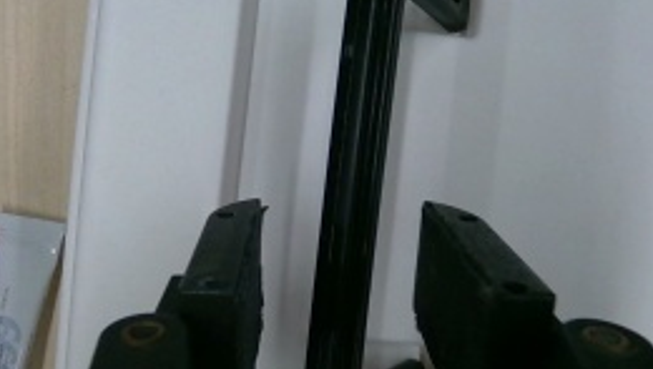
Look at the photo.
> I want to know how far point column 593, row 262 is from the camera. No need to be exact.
0.15 m
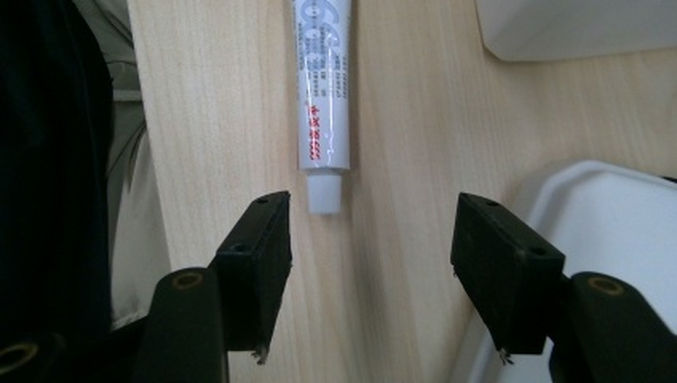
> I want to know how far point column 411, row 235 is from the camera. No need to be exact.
0.16 m
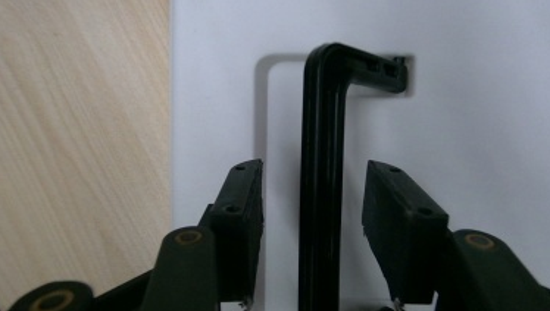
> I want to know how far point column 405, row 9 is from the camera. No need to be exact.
0.12 m
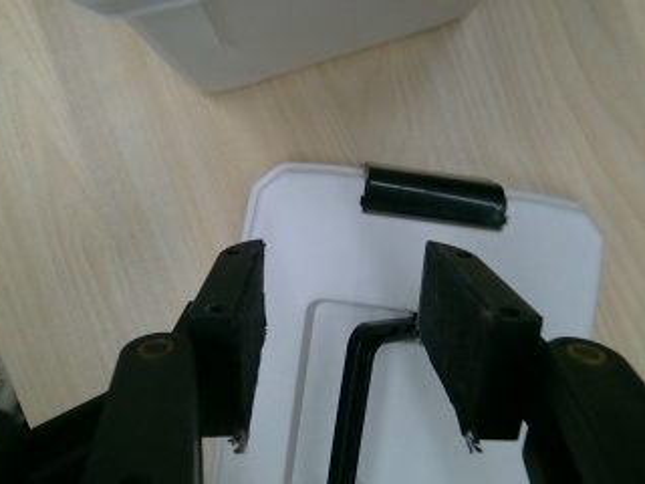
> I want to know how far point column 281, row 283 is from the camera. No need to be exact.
0.22 m
